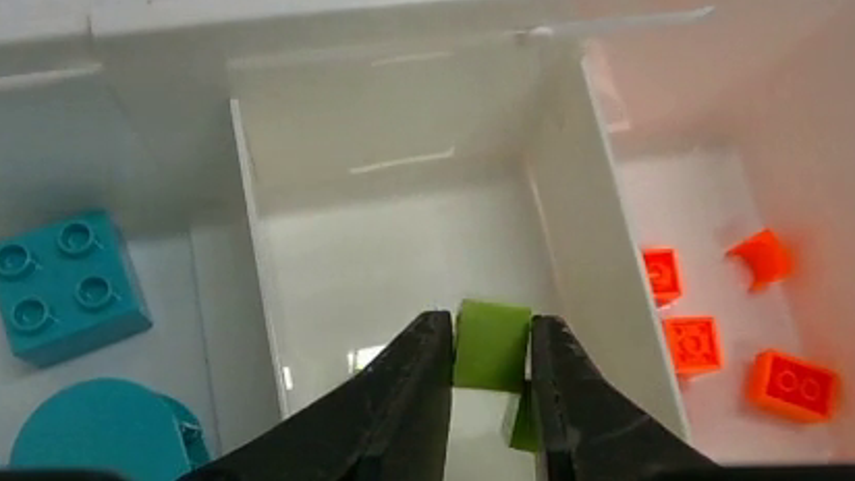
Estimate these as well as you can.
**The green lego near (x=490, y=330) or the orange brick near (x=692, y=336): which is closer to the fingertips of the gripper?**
The green lego

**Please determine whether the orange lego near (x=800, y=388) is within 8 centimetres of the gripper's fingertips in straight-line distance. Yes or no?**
No

